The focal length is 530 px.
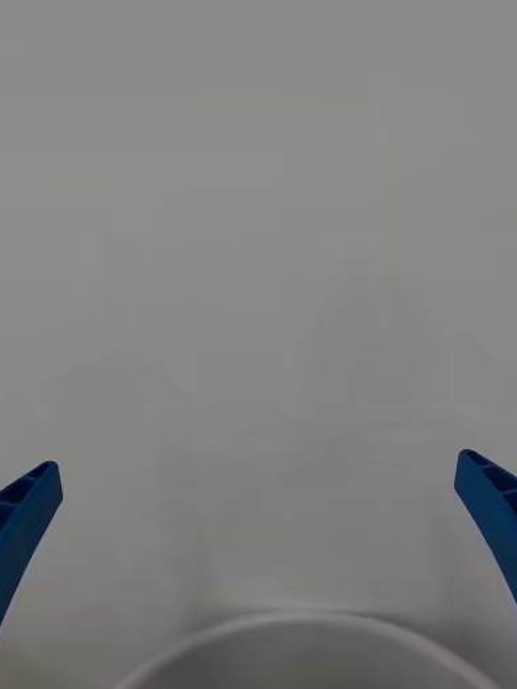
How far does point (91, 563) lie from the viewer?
11.53 inches

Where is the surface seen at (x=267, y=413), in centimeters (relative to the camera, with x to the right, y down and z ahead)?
(0.4, 3.3, 25.8)

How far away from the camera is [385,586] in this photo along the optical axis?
268mm

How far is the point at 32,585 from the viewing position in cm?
30.6

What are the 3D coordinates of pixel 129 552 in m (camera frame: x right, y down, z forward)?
(-0.069, 0.111, 0.286)

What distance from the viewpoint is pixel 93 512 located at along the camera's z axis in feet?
0.93

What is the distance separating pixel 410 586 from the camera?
0.27 m

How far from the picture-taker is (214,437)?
26.4 cm

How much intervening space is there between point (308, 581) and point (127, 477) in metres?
0.11

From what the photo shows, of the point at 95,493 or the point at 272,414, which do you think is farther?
the point at 95,493

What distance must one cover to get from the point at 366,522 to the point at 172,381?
118mm

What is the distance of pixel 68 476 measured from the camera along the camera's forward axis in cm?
28.0

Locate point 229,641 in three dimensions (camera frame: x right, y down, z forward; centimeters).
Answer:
(-1.4, 14.1, 25.5)

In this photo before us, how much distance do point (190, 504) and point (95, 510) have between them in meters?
0.05

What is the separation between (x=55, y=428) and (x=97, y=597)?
4.01 inches

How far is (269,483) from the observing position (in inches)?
10.34

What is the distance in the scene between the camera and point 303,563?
0.882ft

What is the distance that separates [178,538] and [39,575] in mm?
92

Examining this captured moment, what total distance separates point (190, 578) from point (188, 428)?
84 millimetres
